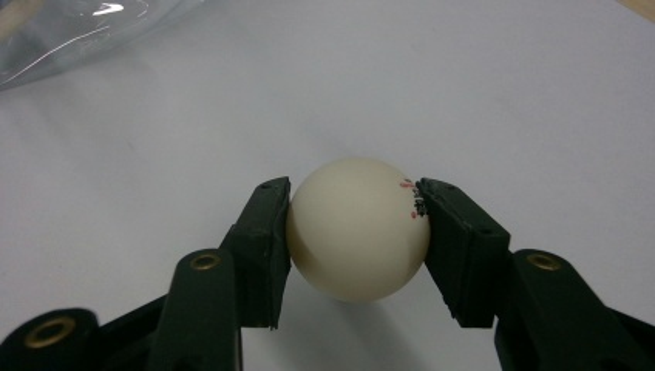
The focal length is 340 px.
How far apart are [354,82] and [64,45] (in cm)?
15.5

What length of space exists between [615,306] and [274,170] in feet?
0.513

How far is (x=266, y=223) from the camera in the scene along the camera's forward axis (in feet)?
0.245

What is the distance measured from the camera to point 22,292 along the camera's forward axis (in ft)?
0.413

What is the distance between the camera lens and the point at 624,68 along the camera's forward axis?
7.79 inches

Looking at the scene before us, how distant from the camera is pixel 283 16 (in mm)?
197

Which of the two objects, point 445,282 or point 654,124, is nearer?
point 445,282

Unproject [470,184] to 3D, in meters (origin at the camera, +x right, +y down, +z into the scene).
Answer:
(0.068, 0.000, 0.159)

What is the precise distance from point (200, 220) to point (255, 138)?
0.046 meters

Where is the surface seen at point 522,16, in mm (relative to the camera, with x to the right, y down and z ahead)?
(125, -107, 212)

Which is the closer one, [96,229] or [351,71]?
[96,229]

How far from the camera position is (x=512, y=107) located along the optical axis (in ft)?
0.591

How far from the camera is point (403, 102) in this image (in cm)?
17.6

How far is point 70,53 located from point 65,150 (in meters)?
0.060

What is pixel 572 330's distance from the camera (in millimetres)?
50

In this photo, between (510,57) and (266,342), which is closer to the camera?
(266,342)

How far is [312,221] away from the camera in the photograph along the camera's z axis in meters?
0.078

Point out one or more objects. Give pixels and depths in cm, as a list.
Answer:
- white ball (356, 229): 7.4 cm
